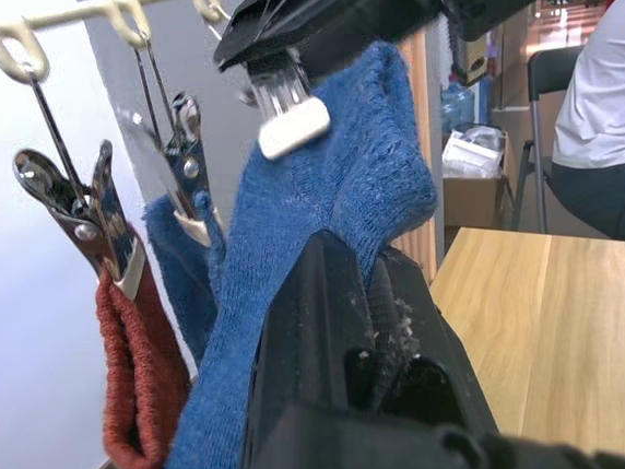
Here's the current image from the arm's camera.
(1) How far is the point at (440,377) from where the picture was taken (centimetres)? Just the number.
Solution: 6.1
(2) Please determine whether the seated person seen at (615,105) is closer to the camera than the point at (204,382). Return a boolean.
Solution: False
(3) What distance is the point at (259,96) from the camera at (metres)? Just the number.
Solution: 0.147
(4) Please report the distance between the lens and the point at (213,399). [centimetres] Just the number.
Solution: 10.2
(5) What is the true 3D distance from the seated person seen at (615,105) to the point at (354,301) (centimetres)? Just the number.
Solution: 107.4
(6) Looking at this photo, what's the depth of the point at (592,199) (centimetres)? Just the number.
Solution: 91.2
